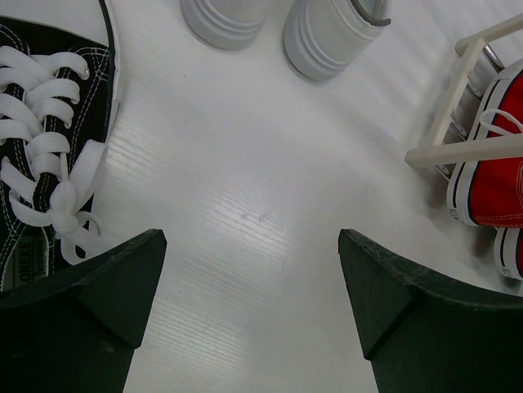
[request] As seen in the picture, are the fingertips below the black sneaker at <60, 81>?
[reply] Yes
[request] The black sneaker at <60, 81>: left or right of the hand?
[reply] Left
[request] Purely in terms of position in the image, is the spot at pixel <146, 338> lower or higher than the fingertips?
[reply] Lower
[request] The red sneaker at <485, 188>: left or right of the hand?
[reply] Right
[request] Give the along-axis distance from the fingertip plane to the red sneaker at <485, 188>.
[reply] 13 cm
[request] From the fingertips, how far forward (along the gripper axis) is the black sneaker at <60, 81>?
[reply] 8 cm
